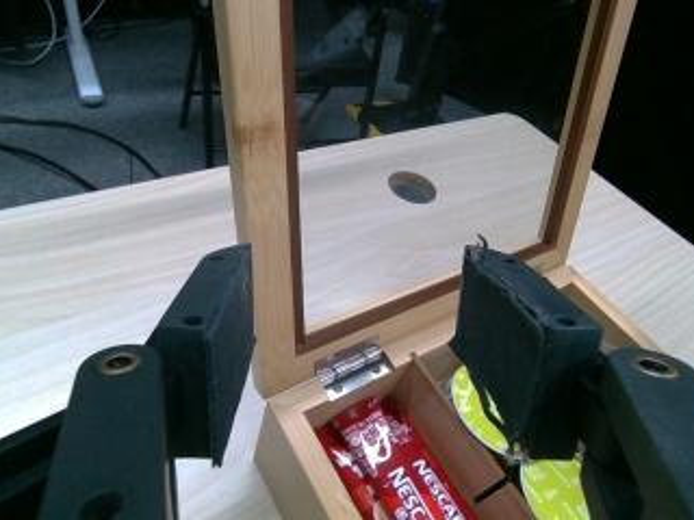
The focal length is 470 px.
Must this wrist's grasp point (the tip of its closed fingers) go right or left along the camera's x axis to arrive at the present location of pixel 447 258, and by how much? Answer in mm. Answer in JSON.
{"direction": "right", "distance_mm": 53}

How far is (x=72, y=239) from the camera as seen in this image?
335mm

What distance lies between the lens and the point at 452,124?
22.8cm

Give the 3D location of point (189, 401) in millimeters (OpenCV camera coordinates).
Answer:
(-25, 23, 74)

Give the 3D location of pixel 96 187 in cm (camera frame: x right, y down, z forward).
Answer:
(-67.4, -19.6, 122.4)

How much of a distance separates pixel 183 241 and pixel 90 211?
0.257ft

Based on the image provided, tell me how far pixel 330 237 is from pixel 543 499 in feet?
0.486

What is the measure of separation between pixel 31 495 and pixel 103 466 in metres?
0.019

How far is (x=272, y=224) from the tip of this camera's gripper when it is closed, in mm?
75

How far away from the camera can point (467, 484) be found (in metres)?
0.234

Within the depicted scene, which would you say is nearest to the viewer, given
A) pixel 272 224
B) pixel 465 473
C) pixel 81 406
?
pixel 81 406

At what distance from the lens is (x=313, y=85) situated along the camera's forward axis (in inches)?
6.72

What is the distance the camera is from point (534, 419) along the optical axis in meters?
0.079

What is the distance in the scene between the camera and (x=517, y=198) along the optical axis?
0.282 m

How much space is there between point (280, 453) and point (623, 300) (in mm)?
350

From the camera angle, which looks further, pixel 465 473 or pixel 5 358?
pixel 5 358

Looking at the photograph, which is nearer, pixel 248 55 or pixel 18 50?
pixel 248 55

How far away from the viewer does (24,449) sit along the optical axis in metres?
0.061

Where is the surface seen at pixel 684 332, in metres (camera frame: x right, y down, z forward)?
(0.288, 0.062, 0.418)

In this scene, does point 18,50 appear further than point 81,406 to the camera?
Yes

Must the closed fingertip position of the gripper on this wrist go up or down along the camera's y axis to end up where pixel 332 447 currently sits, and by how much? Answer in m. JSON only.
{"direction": "down", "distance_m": 0.086}

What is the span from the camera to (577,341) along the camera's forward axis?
3.04 inches

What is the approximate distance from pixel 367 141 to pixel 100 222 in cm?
25.2

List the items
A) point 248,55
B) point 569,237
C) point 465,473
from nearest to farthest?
point 248,55
point 465,473
point 569,237

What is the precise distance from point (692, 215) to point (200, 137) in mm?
1278

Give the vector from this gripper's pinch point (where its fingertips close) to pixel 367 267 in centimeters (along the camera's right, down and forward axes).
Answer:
(0.7, -0.4, 11.2)

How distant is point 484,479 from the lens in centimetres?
22.2
